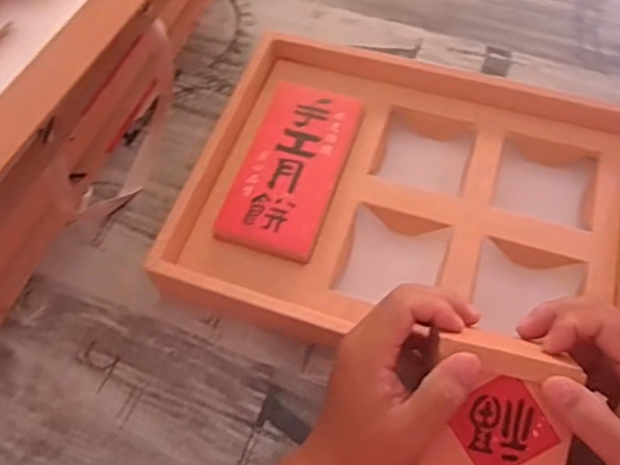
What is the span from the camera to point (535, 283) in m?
0.529

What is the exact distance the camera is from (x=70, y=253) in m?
0.570

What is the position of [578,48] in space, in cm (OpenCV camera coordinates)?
(29.9, -20.5, 65.7)

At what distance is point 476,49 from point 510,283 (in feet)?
0.924

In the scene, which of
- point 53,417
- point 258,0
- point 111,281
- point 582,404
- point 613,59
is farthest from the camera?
point 258,0

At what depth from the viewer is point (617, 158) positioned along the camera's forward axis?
1.792ft

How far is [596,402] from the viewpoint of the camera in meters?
0.349

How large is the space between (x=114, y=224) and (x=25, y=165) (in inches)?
3.77

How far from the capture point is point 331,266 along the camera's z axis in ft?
1.685

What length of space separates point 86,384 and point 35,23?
308 millimetres

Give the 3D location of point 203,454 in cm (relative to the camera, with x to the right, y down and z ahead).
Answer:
(-8.1, 16.7, 48.6)

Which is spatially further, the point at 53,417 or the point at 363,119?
the point at 363,119

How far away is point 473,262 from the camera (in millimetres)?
515

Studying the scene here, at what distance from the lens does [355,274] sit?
21.09 inches

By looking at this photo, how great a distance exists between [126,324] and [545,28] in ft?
1.797

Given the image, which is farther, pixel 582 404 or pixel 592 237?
pixel 592 237

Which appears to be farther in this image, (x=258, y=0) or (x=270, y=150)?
(x=258, y=0)

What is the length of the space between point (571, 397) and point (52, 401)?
0.390 meters

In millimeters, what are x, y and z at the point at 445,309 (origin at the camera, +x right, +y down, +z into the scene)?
(85, 47, 385)

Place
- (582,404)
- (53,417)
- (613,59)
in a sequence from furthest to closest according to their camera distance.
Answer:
(613,59), (53,417), (582,404)

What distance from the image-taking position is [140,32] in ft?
1.983

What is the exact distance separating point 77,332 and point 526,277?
390mm

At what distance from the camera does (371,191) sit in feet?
1.784
